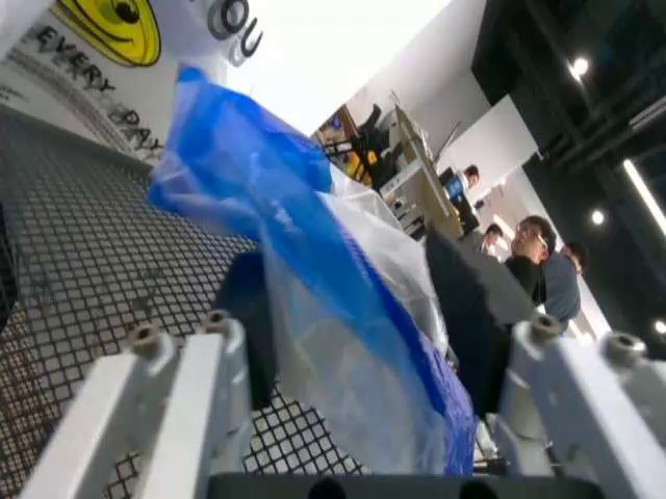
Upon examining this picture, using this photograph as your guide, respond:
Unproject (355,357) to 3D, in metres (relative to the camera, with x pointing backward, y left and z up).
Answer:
(-0.118, -0.008, -0.027)

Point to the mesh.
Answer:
(83, 208)

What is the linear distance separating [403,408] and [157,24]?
0.34 meters

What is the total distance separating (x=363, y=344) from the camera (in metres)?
0.12

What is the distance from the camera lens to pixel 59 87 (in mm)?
326

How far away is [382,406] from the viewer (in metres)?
0.12

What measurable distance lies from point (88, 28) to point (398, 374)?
363 millimetres

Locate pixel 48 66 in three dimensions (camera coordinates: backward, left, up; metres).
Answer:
(-0.312, 0.266, 0.131)

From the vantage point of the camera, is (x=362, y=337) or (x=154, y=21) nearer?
(x=362, y=337)

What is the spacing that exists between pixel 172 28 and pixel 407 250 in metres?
0.30

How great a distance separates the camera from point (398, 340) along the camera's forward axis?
0.12m

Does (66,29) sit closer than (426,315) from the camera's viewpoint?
No

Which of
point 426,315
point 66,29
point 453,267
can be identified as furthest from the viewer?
point 66,29

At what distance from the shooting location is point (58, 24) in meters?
0.30

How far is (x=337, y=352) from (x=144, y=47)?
1.087 ft

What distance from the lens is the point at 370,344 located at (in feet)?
0.38

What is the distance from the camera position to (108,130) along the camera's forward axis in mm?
358

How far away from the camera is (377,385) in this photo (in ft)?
0.39
